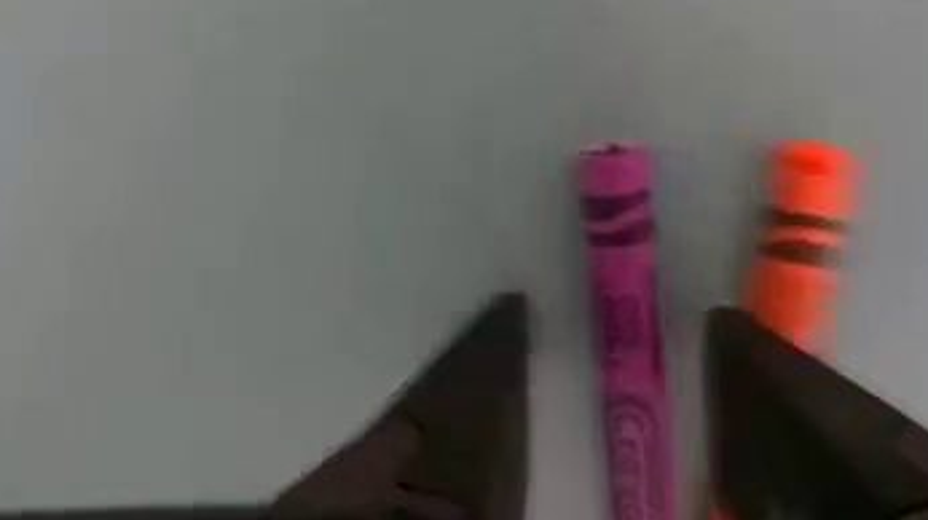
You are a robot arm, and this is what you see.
For the jaws to reach the pink crayon at (x=618, y=314), they need to travel 0.2cm left, 0.9cm up and 0.8cm back.
The left/right displacement of the orange crayon at (x=803, y=250) relative to the tool tip is 1.9cm right.
